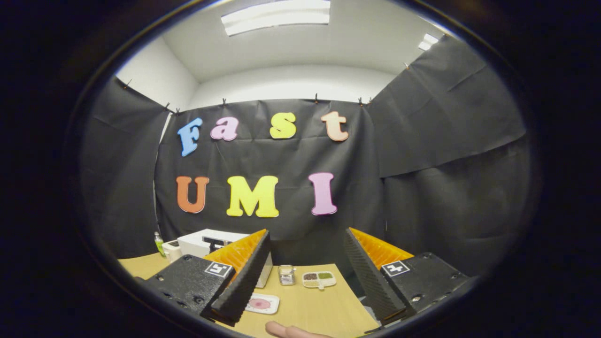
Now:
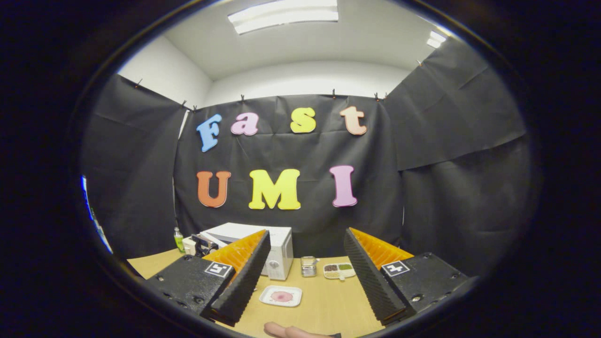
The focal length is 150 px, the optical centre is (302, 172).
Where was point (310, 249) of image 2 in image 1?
[289, 258]
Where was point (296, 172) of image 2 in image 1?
[275, 179]
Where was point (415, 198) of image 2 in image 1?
[397, 205]
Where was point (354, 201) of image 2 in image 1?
[333, 209]
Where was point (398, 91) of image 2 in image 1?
[382, 95]
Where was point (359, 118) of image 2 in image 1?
[341, 124]
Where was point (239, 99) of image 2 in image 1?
[220, 102]
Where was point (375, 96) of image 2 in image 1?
[359, 100]
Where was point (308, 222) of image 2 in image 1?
[286, 230]
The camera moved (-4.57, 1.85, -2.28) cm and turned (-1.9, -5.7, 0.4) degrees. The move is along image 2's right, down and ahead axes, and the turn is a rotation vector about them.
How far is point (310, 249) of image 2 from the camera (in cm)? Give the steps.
In image 1: (289, 258)
Lens distortion: too large to triangulate
Depth ≈ 86.9 cm
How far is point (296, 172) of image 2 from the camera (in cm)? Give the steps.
In image 1: (275, 179)
Lens distortion: small
Corrected for the turn = (275, 179) rotated by (1.9, 5.7, -0.4) degrees = (290, 174)
Disparity in x = 290 − 296 = -6 px, too small to triangulate
Depth ≈ 99.3 cm
